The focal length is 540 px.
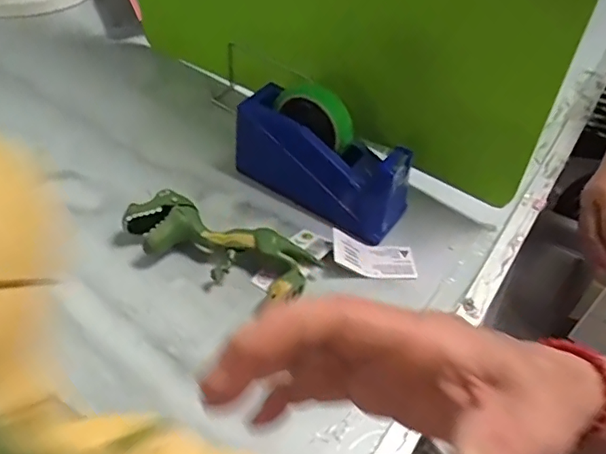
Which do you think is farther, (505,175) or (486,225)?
(486,225)

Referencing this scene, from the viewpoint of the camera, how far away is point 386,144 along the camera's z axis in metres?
0.70

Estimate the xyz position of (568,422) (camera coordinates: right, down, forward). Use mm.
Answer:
(89, 65, 181)

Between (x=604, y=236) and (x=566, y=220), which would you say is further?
(x=566, y=220)

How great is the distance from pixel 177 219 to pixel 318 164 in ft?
0.54

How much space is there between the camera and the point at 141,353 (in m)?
0.49

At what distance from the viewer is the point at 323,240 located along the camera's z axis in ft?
1.95

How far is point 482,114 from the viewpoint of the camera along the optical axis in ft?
1.76

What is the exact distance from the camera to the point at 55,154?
66.5cm

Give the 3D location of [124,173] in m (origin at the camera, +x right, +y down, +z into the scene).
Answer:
(-0.217, -0.065, 0.656)

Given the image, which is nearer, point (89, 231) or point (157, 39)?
point (89, 231)

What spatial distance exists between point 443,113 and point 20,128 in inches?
20.53

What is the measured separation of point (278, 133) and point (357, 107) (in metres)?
0.15

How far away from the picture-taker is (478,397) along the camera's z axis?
0.18m

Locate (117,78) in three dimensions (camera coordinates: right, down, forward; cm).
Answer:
(-28.5, -22.8, 83.1)

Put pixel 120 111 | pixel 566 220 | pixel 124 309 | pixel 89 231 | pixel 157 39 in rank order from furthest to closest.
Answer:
pixel 566 220 → pixel 157 39 → pixel 120 111 → pixel 89 231 → pixel 124 309

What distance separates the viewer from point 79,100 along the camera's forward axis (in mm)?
759

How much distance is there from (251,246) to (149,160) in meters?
0.22

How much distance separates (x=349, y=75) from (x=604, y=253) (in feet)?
1.24

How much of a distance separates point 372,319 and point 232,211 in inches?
18.52

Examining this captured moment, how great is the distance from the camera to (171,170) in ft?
2.18

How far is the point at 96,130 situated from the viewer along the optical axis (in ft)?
2.33

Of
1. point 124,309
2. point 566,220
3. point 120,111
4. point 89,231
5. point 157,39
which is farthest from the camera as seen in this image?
point 566,220
